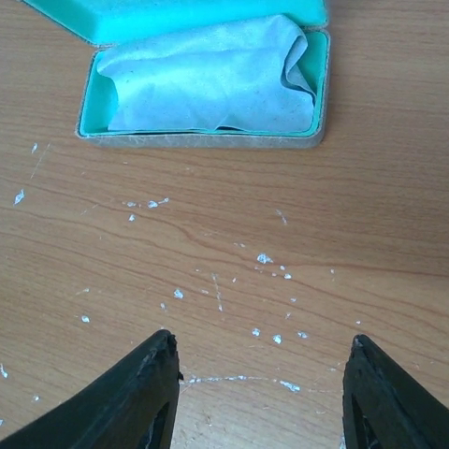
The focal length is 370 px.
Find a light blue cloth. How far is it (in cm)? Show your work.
Position in the image: (232, 75)
Endpoints: (198, 28), (212, 130)
Apparent size = √((212 - 198)² + (130 - 28)²) = 103 px
Real size ≈ 5.9 cm
Distance = focal length × real size / apparent size = 370 × 5.9 / 103 = 21.2 cm
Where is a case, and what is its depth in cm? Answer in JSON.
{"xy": [105, 23], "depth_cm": 22.8}
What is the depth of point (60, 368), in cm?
23.1
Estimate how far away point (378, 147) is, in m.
0.198
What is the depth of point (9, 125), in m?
0.282
